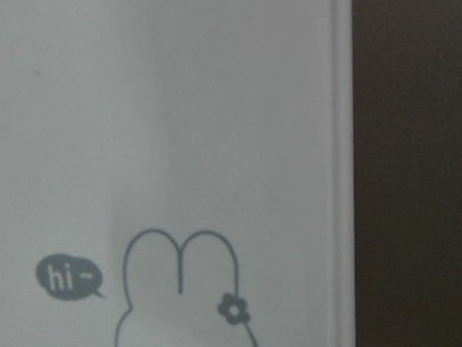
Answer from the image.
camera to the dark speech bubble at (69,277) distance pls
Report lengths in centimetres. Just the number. 20.7
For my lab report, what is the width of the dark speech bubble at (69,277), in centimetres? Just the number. 1.7
